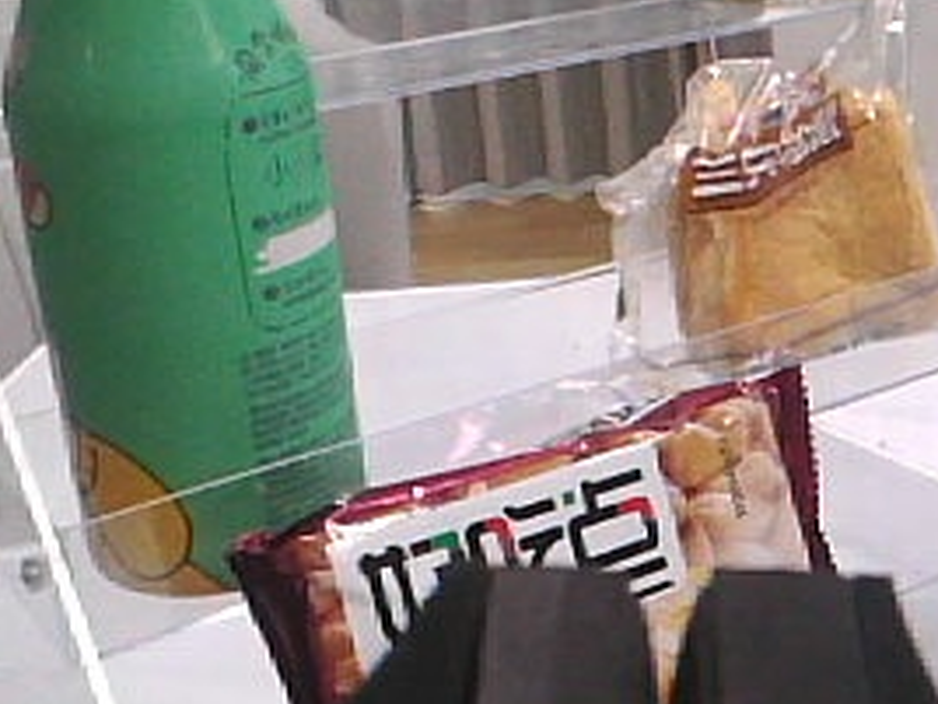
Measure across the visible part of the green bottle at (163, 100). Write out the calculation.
Real span ≈ 6.3 cm
Edge pixels: (9, 126), (312, 75)
Span in the image = sqrt((312 - 9)^2 + (126 - 75)^2) = 307 px
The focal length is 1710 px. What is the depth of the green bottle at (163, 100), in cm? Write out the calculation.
Distance = focal length * real span / span in the image = 1710 * 6.3 / 307 = 35.1 cm
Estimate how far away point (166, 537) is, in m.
0.375
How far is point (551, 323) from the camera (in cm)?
88.0
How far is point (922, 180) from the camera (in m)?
0.487
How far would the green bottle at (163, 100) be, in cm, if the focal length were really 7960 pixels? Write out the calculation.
Distance = focal length * real span / span in the image = 7960 * 6.3 / 307 = 163.3 cm
